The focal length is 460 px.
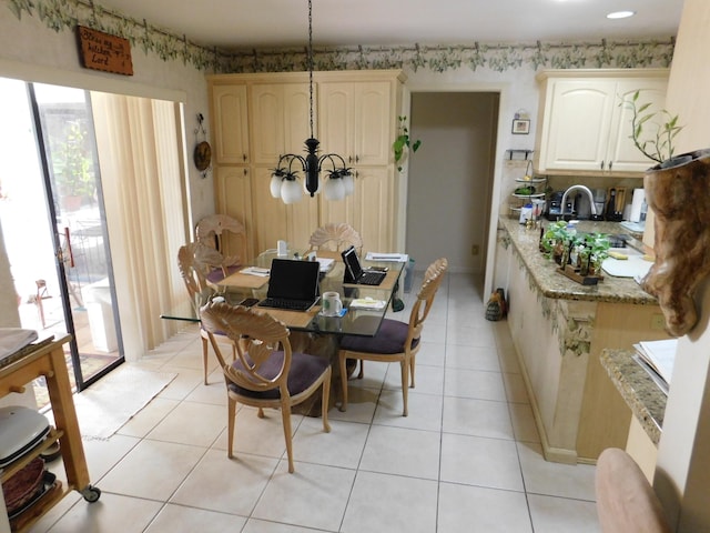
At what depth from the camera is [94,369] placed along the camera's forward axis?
11.0ft

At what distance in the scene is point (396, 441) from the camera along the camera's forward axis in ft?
8.38

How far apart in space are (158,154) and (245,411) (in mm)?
2173

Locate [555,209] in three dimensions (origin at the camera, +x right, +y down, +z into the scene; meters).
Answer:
(1.82, -0.52, 4.19)

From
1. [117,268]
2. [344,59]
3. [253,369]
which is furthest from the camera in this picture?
[344,59]

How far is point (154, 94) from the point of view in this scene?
135 inches

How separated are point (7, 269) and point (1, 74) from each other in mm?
946

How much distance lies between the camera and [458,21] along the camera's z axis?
335 cm

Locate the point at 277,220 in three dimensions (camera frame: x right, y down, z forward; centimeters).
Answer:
(-74, -44, 440)

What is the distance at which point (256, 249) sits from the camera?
4.52 meters

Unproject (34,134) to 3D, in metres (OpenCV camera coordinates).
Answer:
(-1.86, -0.76, 2.68)

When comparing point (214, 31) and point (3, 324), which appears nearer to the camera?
point (3, 324)

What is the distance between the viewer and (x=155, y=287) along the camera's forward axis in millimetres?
3725

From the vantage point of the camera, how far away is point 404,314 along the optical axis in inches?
174

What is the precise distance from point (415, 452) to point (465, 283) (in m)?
3.20

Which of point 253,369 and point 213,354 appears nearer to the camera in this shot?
point 253,369

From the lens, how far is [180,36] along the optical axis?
12.3ft

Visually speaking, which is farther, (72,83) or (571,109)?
(571,109)

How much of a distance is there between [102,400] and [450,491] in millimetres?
2245

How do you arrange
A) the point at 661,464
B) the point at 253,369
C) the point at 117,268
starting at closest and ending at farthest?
1. the point at 661,464
2. the point at 253,369
3. the point at 117,268

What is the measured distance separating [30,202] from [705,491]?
331 cm

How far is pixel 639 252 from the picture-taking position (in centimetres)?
299

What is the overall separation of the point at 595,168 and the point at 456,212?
1.91m
